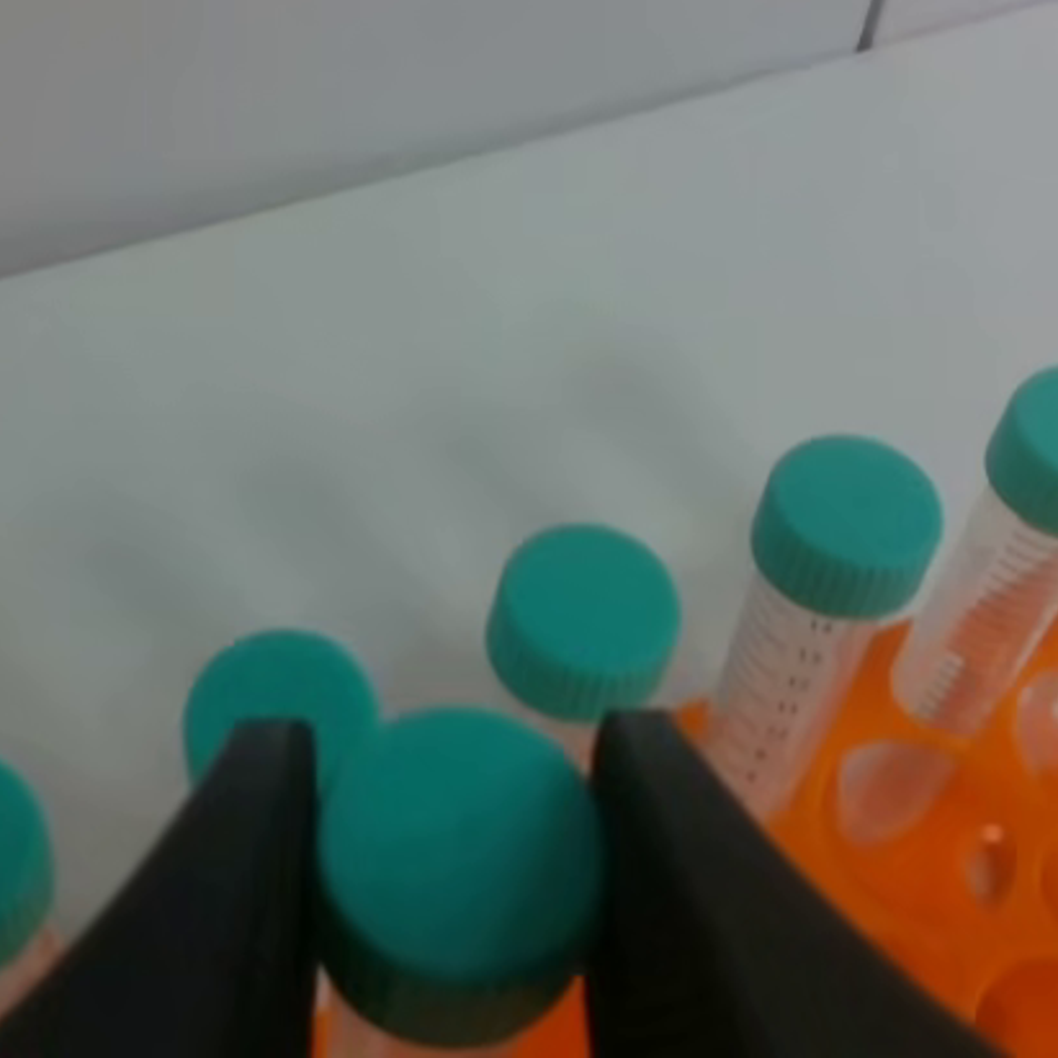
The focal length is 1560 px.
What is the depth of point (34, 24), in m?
0.341
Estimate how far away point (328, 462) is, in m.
0.339
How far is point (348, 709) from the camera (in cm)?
16.6
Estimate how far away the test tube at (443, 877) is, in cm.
10.2
